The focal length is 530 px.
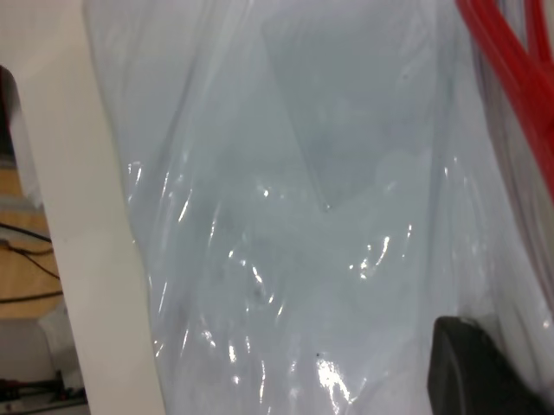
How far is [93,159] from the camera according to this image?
1.040 feet

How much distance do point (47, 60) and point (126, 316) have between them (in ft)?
0.627

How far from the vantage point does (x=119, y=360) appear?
0.284m

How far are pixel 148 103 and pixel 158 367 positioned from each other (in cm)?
13.8

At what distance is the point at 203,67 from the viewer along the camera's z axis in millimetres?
260

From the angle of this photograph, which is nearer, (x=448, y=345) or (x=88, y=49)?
(x=448, y=345)

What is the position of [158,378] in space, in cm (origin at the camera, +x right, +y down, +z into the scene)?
(-5.6, 8.2, 26.1)

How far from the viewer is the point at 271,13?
23.6cm

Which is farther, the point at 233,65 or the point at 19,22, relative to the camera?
the point at 19,22

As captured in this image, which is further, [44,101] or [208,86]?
[44,101]

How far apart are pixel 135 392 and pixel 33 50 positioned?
0.248 m

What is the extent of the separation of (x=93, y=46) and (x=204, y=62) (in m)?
0.105

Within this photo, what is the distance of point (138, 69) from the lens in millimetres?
297

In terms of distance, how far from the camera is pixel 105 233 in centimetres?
30.2

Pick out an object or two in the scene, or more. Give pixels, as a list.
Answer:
- bag [302, 173]
- zipper [510, 78]

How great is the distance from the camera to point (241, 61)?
0.803 feet

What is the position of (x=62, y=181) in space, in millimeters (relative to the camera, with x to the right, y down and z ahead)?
(-132, -20, 335)

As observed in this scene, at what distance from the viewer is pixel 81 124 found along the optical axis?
328 millimetres
